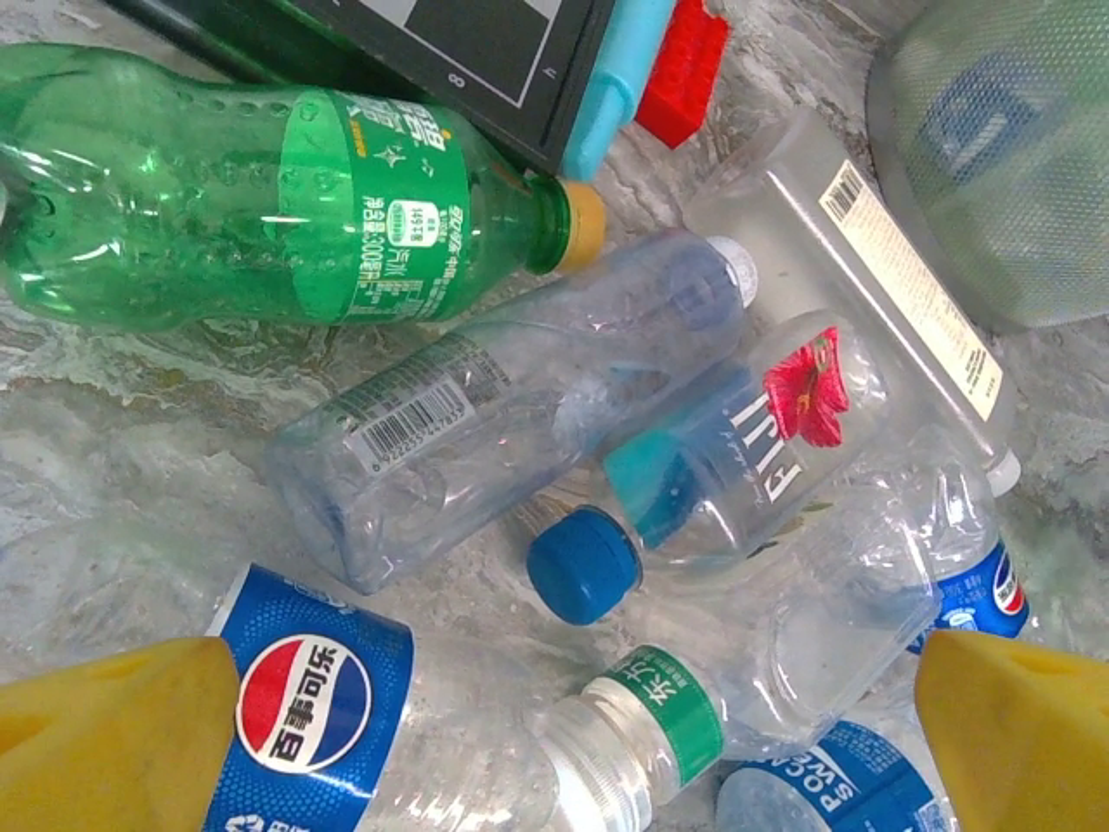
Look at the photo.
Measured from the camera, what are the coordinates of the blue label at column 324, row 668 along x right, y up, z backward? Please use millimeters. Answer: (-50, -53, -142)
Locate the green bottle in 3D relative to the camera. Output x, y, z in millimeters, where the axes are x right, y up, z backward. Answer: (-82, 45, -140)
